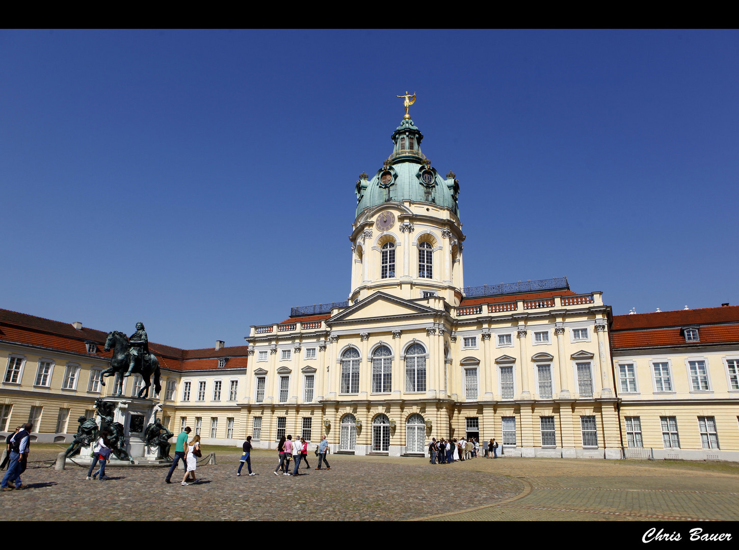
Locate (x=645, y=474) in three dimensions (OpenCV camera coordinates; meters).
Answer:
(12.97, 9.40, 23.75)

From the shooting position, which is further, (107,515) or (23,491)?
(23,491)

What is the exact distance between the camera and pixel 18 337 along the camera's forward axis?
44.6 metres

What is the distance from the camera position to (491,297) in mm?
51531

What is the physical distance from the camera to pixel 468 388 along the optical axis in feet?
146

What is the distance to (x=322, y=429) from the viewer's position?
154 feet

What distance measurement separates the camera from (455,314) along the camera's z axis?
1845 inches

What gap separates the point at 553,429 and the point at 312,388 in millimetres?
22837

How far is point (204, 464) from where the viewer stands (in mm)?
25953

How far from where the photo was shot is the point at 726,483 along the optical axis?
1994cm

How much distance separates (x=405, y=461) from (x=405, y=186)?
28.7m

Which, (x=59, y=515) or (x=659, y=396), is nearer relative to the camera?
(x=59, y=515)

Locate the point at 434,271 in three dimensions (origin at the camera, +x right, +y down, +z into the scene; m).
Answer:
(6.55, -0.39, 50.94)

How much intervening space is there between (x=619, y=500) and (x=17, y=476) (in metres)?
17.2

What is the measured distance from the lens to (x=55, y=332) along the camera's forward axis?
160 feet

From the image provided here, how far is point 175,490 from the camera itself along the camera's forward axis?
50.8ft

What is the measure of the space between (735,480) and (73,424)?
51.1 meters

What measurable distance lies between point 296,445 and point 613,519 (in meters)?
15.1

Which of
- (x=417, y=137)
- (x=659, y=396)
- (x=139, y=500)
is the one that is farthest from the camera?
(x=417, y=137)

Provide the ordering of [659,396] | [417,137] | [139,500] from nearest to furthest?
[139,500], [659,396], [417,137]

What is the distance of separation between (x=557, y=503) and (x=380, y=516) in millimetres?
5255

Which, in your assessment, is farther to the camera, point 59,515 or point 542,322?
point 542,322

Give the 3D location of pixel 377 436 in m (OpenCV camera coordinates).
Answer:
(0.72, 13.84, 43.34)
